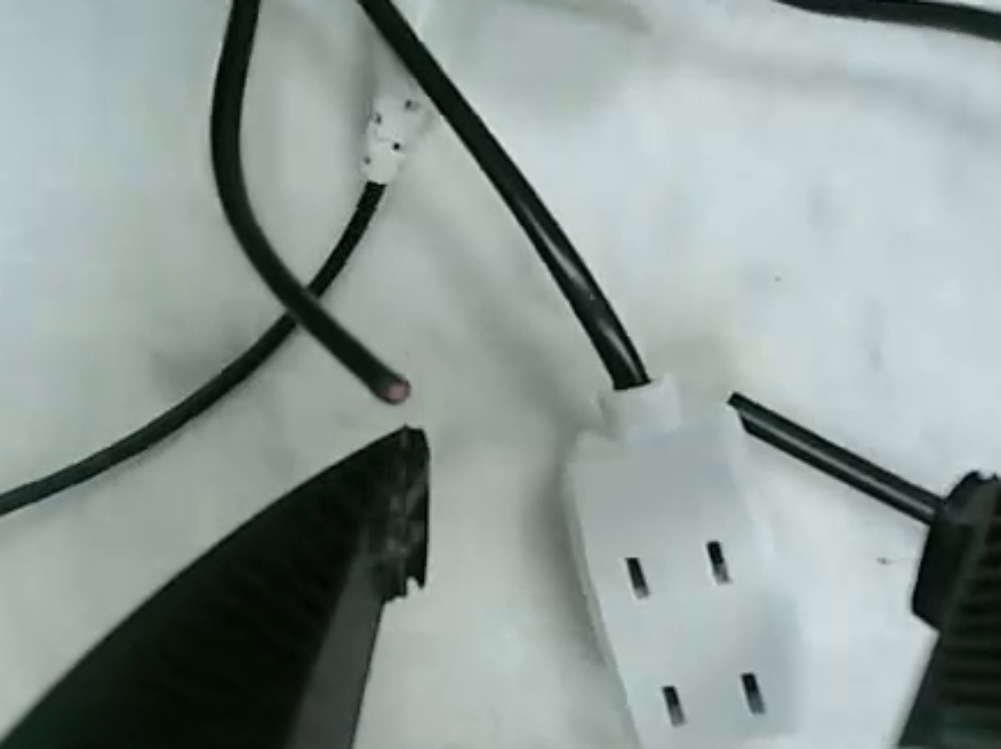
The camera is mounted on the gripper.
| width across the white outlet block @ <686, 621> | 3.1 centimetres. |
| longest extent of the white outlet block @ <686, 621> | 5.8 centimetres. |
